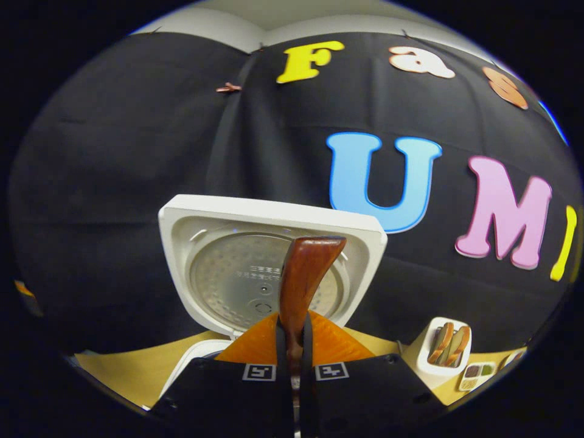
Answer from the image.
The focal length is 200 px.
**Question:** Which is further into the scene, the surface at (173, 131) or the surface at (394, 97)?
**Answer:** Looks like the surface at (173, 131).

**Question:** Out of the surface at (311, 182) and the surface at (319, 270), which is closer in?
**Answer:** The surface at (319, 270) is in front.

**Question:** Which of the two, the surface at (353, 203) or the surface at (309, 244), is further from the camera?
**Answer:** I think the surface at (353, 203).

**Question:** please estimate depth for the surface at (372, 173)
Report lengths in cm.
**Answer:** 49.6 centimetres.

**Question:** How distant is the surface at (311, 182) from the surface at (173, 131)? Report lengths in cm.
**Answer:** Around 61.4 centimetres, point to point.

